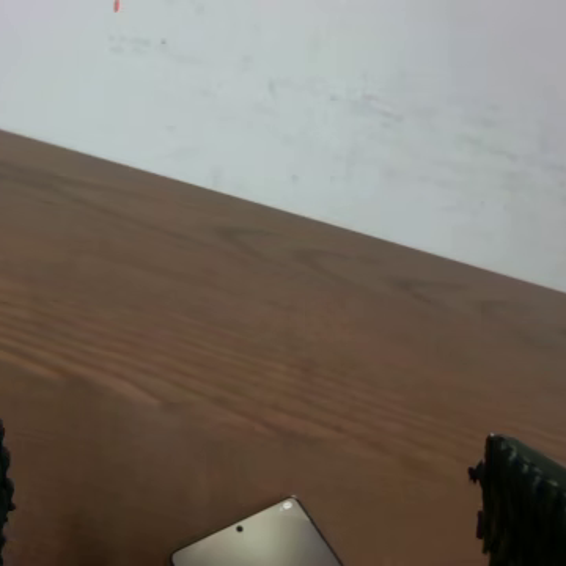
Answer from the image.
To line the gripper up with the phone in its own frame, it must move 15.3 cm down.
Measured sideways from the fingers, the position of the phone is 0.8 cm to the right.
The fingertips would draw level with the phone after a forward move of 9.9 cm.
